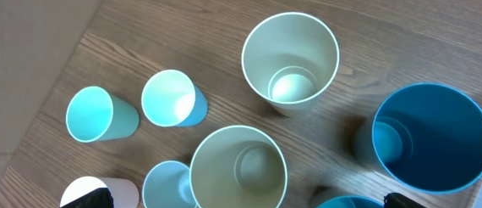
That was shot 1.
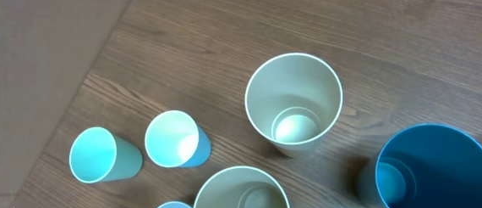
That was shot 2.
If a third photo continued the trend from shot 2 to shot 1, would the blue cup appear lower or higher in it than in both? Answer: higher
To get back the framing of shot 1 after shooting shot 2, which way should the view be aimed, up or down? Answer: down
